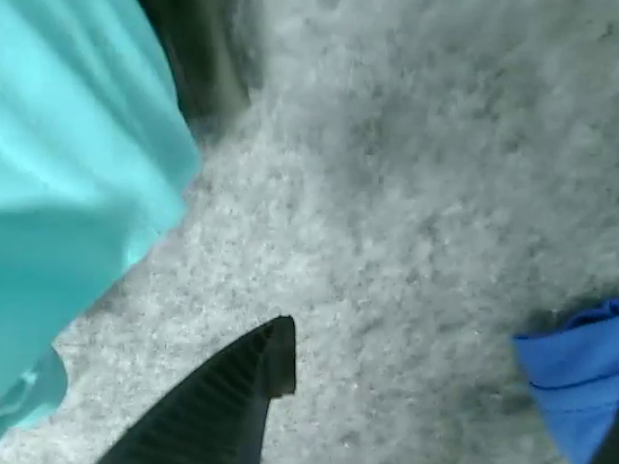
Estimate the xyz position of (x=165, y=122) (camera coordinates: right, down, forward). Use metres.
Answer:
(-0.029, -0.022, 0.107)

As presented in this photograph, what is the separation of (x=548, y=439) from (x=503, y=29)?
0.154 metres

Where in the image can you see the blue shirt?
(589, 352)

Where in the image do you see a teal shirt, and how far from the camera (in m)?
[57, 177], 0.097 m

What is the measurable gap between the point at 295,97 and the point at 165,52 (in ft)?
0.113

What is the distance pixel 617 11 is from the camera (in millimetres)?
126

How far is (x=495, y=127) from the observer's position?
0.460 feet

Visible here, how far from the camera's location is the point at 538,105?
13.7cm

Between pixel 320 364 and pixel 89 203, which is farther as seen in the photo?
pixel 320 364

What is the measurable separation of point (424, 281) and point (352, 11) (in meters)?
0.082

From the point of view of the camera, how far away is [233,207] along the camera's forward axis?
0.152m

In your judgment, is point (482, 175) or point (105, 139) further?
point (482, 175)

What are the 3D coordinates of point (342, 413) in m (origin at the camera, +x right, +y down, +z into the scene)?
(0.012, 0.068, 0.188)

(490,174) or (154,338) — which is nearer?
(490,174)

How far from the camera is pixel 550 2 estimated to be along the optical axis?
0.126 meters

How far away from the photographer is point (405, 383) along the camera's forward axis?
0.182 m

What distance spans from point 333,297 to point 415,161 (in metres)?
0.051

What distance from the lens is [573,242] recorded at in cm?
15.6

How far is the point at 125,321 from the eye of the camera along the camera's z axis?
171 millimetres
